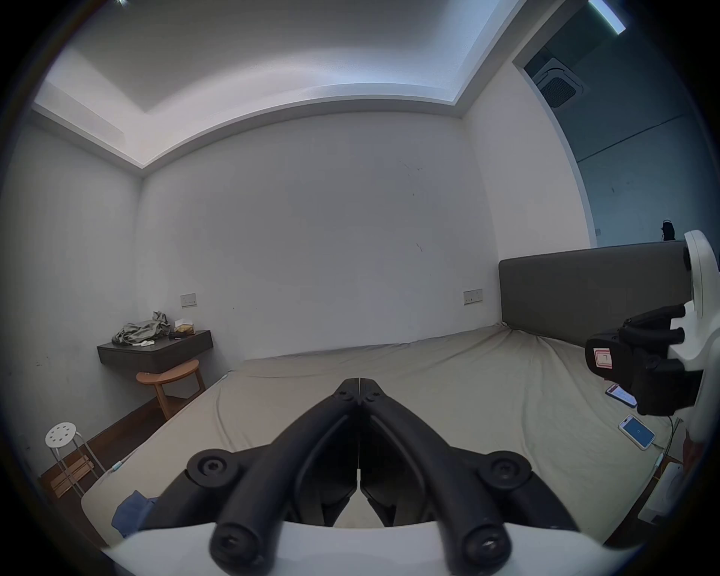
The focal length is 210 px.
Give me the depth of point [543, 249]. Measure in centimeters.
99
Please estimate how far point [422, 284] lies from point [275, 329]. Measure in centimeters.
107
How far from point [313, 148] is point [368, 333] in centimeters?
143
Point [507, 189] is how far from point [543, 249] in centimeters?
53
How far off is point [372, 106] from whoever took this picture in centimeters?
132
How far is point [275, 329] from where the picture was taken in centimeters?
139
